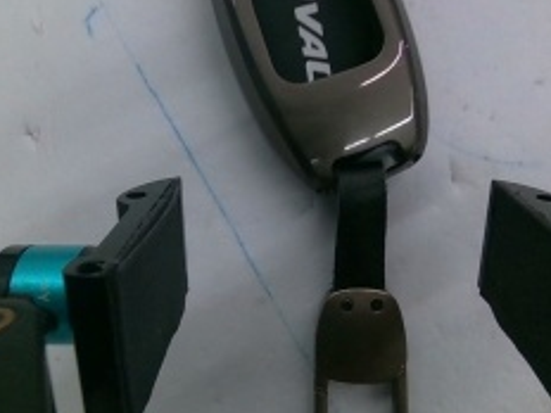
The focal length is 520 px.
How far is the point at (328, 255) from where the picture was taken? Answer: The point at (328, 255) sits 129 mm from the camera.
So how far away from us is the point at (169, 359) in this picture? Answer: The picture puts the point at (169, 359) at a depth of 130 mm.
the depth at the key fob @ (317, 22)? Answer: From where the picture was taken, the key fob @ (317, 22) is about 115 mm away.
Guess how far the point at (267, 96) is from the lens. Answer: Relative to the camera, the point at (267, 96) sits at a depth of 113 mm.
Estimate the distance from the camera to the point at (499, 397). Answer: Relative to the camera, the point at (499, 397) sits at a depth of 124 mm.
What is the Euclidean distance between the key fob @ (317, 22) and the point at (499, 397)? Answer: distance from the key fob @ (317, 22) to the point at (499, 397) is roughly 99 mm
i need the depth for the point at (507, 376) Answer: Relative to the camera, the point at (507, 376) sits at a depth of 124 mm.
